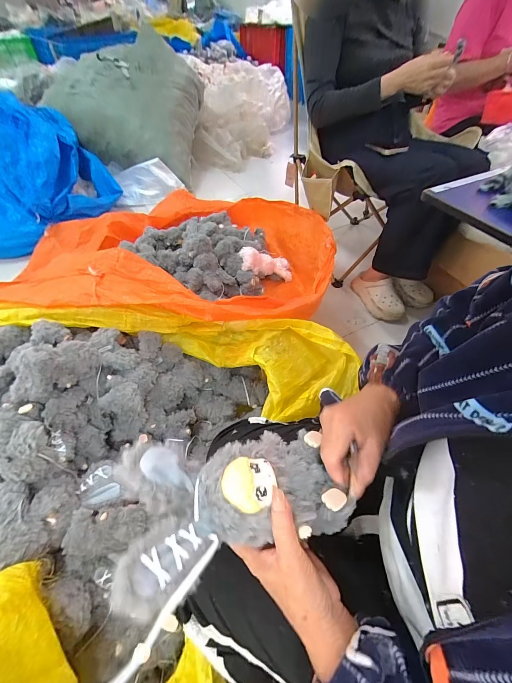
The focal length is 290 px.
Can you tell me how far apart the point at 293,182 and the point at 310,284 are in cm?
48.1

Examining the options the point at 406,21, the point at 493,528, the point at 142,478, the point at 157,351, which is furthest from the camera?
the point at 406,21

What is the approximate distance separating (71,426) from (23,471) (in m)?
0.116

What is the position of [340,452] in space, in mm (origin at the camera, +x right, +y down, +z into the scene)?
(83, 109, 285)

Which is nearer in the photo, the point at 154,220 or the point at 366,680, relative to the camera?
the point at 366,680

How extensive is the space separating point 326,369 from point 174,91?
5.604 ft

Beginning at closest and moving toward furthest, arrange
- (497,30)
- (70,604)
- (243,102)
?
(70,604) < (497,30) < (243,102)

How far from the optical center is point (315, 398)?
62.6 cm

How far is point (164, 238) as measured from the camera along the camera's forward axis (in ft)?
4.036

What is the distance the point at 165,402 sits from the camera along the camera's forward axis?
2.463 feet

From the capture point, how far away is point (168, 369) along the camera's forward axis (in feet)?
2.544

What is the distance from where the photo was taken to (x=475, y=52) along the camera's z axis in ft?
3.439

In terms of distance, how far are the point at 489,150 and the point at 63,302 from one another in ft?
3.851

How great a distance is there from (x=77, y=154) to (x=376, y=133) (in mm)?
1317

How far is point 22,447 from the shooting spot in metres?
0.499

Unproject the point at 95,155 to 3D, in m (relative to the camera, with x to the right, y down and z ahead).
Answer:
(-0.788, -0.912, 1.425)

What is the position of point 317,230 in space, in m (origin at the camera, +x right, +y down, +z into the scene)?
(0.215, -0.389, 1.019)

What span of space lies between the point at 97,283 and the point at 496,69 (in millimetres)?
1614

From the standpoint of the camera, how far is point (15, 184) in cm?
118.8

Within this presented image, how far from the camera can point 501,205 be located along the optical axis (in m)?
0.496

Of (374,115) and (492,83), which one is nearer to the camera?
(374,115)

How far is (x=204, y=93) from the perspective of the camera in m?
1.791

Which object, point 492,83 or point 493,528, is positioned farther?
point 492,83
